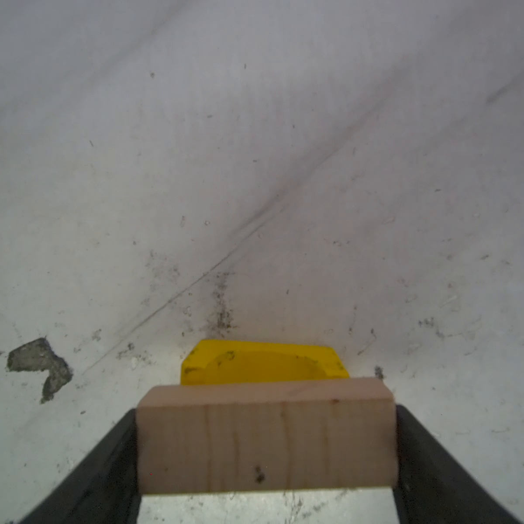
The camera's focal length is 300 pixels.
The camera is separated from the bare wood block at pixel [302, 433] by 7.9 centimetres.
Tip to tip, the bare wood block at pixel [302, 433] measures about 7.0 centimetres.
